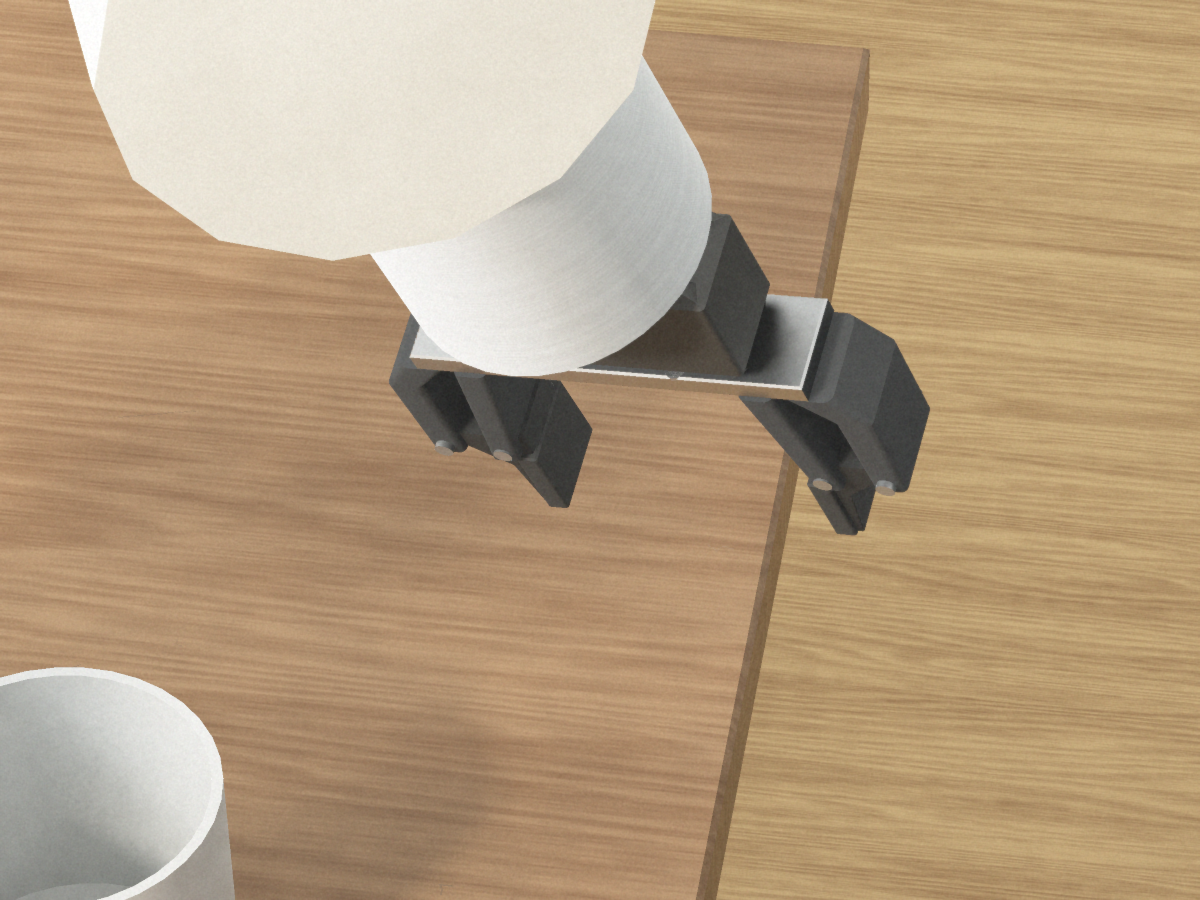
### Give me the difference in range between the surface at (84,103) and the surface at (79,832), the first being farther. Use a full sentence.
From the camera, the surface at (84,103) is more distant than the surface at (79,832) by 0.27 m.

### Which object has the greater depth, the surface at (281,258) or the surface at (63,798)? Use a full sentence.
Of the surface at (281,258) and the surface at (63,798), the camera is farther from the surface at (281,258).

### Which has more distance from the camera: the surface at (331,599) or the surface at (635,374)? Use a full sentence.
As for the surface at (635,374) and the surface at (331,599), the farther away is the surface at (331,599).

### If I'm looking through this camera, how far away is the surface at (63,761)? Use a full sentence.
The camera's distance to the surface at (63,761) comes out to 1.43 m.

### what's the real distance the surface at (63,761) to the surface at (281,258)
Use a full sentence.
The estimated distance from the surface at (281,258) to the surface at (63,761) is 0.28 m.

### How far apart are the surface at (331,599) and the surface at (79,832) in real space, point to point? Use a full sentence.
The estimated distance from the surface at (79,832) to the surface at (331,599) is 0.13 m.

